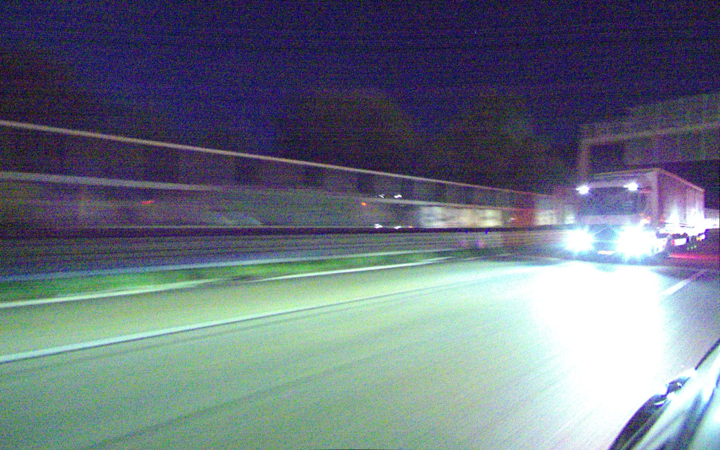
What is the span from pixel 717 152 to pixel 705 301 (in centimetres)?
2359

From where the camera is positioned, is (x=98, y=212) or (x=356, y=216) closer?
(x=98, y=212)

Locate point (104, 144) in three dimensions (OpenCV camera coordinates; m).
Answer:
(-6.13, -1.80, 9.09)

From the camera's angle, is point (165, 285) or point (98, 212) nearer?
point (165, 285)

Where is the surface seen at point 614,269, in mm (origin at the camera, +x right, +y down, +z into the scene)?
(8672, 1570, 12468)

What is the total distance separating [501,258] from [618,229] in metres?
4.61

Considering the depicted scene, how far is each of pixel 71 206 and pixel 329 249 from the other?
263 inches

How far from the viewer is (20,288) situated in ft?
22.2

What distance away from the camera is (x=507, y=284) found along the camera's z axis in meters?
9.24

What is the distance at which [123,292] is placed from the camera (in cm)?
767

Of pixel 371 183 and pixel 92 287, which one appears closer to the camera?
pixel 92 287

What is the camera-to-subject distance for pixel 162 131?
35.0ft

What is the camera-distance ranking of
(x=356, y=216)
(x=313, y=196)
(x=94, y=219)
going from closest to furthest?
(x=94, y=219), (x=313, y=196), (x=356, y=216)

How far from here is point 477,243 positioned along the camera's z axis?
17.0 m

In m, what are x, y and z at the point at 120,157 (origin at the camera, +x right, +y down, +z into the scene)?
(-5.96, -1.54, 9.47)

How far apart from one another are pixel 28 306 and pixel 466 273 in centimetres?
1007

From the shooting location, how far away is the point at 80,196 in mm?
9058

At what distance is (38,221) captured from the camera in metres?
8.41

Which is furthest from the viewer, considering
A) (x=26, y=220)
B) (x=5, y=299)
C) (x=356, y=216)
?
(x=356, y=216)

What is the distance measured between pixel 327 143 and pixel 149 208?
390 inches

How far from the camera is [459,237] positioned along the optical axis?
16.2m

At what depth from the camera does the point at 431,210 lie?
17.8 metres

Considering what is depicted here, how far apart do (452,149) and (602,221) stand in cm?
1175
